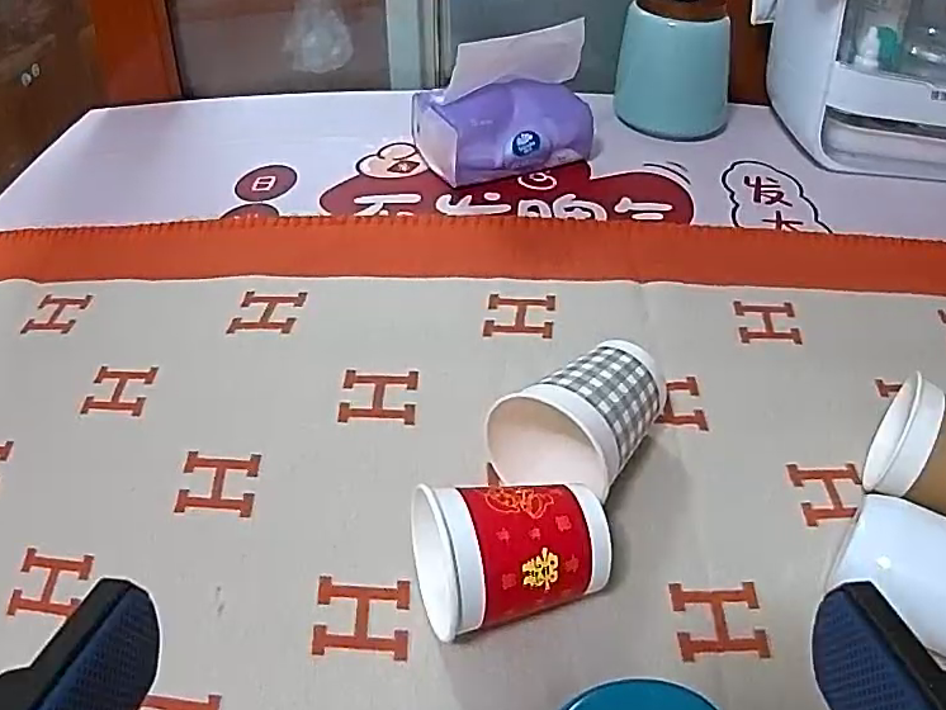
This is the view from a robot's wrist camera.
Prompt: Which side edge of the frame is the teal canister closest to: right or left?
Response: right

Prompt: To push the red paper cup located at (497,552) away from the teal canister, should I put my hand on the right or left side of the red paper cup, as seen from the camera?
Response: right

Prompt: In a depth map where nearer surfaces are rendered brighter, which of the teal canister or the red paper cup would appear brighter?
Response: the red paper cup

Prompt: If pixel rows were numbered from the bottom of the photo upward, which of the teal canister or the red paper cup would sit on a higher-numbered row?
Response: the teal canister

